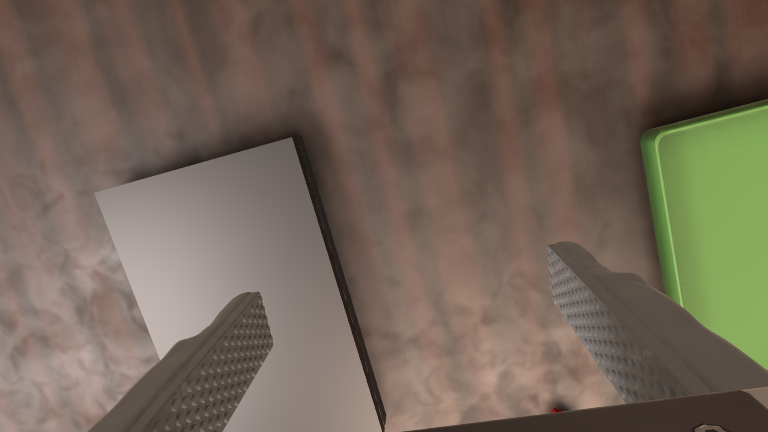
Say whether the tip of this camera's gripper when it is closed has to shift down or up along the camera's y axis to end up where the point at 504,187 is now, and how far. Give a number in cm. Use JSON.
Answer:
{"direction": "up", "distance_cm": 5.6}

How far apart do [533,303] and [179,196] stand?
0.32 meters

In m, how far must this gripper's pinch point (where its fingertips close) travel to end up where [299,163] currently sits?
0.23

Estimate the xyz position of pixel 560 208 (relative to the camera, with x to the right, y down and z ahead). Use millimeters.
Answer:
(152, -6, 406)

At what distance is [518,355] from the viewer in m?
0.44

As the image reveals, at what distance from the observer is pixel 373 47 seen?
1.280ft

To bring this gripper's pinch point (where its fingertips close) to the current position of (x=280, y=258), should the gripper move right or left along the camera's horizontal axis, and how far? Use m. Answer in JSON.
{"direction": "left", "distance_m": 0.096}

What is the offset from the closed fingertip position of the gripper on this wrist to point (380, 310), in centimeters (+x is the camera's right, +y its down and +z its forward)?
(-1.1, 5.7, 25.7)

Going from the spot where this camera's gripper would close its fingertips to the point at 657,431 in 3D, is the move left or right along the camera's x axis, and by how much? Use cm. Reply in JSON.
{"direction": "right", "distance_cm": 2.8}

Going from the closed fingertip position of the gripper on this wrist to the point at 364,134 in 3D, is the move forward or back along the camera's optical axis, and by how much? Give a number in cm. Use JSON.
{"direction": "forward", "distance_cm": 22.3}

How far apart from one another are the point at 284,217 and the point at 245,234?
0.123ft

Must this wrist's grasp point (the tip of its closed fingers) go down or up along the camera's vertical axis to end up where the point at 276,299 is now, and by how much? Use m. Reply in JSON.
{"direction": "down", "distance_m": 0.041}

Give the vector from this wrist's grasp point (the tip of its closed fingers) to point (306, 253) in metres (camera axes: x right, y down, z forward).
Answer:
(-0.073, 0.000, 0.216)

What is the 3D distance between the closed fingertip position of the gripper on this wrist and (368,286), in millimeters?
256

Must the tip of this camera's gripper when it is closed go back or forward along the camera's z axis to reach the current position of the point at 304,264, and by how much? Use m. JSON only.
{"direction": "forward", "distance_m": 0.219}

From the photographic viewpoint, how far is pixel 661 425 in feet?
0.20

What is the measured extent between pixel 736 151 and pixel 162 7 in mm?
487

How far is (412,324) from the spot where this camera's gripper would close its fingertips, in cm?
26.7

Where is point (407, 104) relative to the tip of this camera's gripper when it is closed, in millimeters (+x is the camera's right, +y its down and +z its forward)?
(12, -125, 215)

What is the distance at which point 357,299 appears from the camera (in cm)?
43.9
